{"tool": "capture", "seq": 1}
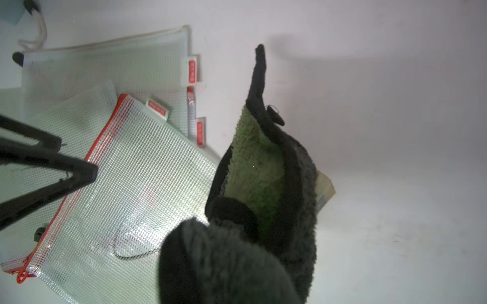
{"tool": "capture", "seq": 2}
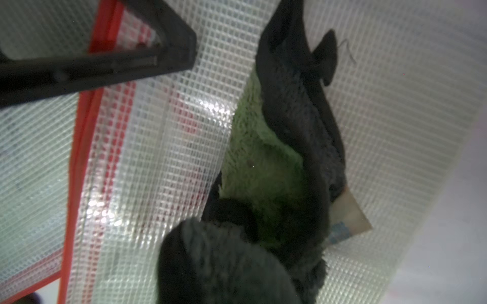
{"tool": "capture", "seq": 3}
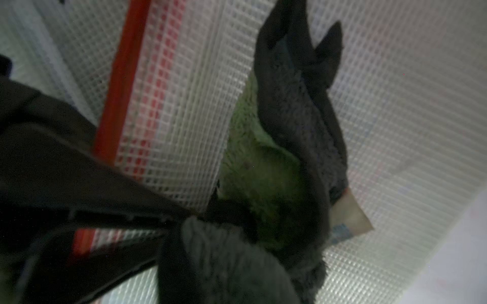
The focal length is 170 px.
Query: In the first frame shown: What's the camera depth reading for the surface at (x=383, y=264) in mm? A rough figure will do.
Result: 164 millimeters
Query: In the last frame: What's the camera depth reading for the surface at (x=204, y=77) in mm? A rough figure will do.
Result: 73 millimeters
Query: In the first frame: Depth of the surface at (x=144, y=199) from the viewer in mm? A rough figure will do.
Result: 200 millimeters
